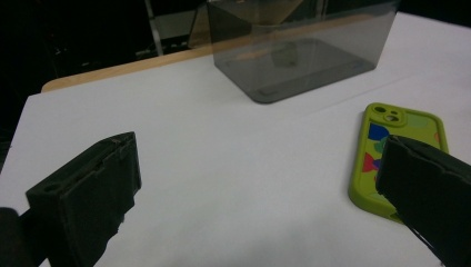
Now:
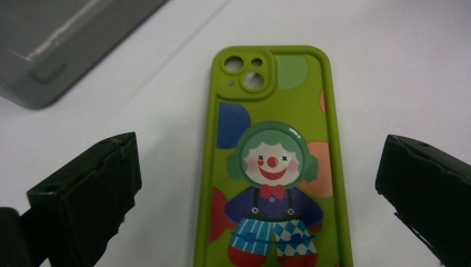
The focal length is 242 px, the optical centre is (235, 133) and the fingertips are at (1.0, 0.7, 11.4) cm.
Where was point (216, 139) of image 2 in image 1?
[367, 135]
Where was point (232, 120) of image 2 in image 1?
[378, 130]
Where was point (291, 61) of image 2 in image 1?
[416, 117]
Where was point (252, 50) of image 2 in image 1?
[392, 107]
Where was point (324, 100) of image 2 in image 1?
[438, 137]
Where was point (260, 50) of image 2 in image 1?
[397, 108]
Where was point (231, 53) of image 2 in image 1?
[379, 105]
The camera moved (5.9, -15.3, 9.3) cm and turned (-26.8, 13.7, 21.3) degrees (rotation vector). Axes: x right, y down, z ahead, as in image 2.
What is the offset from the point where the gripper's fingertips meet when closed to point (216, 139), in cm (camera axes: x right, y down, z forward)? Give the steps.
Match in image 1: (367, 135)
Lens distortion: small
Corrected for the turn = (367, 135) rotated by (26.8, -13.7, -21.3) degrees = (283, -22)
Shift in y = -22 − 139 = -161 px
Pixels from centre = -22 − 133 = -155 px
Depth = (focal length × move down − pixels from centre × move ahead) / shift = (242 × (-15.3) − (-155) × 9.3) / (-161) = (-3702.6 − (-1441.5)) / (-161) = -2261.1 / (-161) = 14.0 cm
Right of the camera = (x − centre x) × depth / focal length = (216 − 235) × 14.0 / 242 = -1.1 cm
Down from the camera = (y − centre y) × depth / focal length = (139 − 133) × 14.0 / 242 = 0.3 cm
Offset = (right, down, depth) − fingertips = (-1.1, 0.3, 14.0) − (1.0, 0.7, 11.4) = (-2.1, -0.4, 2.6) cm
Would the fingertips close on that exact spot? no
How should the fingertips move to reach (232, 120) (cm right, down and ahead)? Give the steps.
Match in image 1: (378, 130)
Lens distortion: small
Corrected for the turn = (378, 130) rotated by (26.8, -13.7, -21.3) degrees = (293, -31)
Shift in y = -31 − 120 = -151 px
Pixels from centre = -31 − 133 = -164 px
Depth = (focal length × move down − pixels from centre × move ahead) / shift = (242 × (-15.3) − (-164) × 9.3) / (-151) = (-3702.6 − (-1525.2)) / (-151) = -2177.4 / (-151) = 14.4 cm
Right of the camera = (x − centre x) × depth / focal length = (232 − 235) × 14.4 / 242 = -0.2 cm
Down from the camera = (y − centre y) × depth / focal length = (120 − 133) × 14.4 / 242 = -0.8 cm
Offset = (right, down, depth) − fingertips = (-0.2, -0.8, 14.4) − (1.0, 0.7, 11.4) = (-1.2, -1.5, 3.0) cm
Would the fingertips close on that exact spot? no
